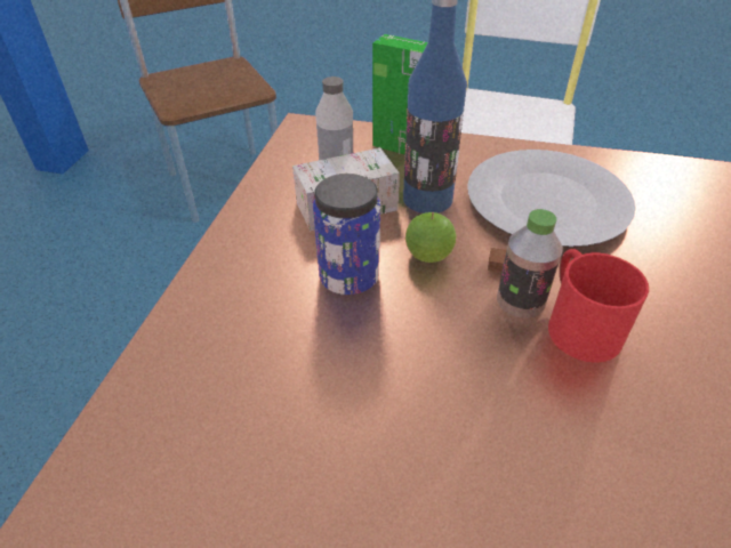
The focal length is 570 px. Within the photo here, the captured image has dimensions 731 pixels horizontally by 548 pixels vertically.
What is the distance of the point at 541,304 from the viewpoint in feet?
2.233

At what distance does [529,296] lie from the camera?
0.664m

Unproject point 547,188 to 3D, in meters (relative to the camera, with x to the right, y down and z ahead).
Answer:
(0.281, -0.131, 0.878)

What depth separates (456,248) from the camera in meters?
0.784

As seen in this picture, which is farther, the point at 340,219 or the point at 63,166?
the point at 63,166

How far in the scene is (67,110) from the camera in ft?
8.332

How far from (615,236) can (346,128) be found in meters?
0.415

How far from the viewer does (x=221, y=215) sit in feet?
2.761

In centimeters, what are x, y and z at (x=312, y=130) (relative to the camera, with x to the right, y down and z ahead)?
(-9.5, -25.7, 102.0)

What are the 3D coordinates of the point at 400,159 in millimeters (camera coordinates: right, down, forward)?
(58, -192, 949)

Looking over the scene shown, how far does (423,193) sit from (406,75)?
0.193 meters

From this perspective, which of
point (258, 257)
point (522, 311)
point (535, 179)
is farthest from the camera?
point (535, 179)

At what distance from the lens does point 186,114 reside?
6.634ft

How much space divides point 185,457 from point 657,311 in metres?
0.568

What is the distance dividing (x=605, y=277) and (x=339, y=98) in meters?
0.438

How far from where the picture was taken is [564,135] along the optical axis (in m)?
1.903

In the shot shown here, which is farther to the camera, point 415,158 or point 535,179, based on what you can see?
point 535,179

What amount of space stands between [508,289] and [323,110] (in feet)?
1.237

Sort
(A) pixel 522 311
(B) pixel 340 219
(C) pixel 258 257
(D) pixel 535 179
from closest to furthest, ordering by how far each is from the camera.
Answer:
(B) pixel 340 219, (A) pixel 522 311, (C) pixel 258 257, (D) pixel 535 179

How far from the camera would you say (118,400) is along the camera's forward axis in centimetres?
60.8

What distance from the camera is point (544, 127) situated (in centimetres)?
194.3

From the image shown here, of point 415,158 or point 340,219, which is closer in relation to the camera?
point 340,219

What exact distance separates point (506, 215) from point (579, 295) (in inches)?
9.97
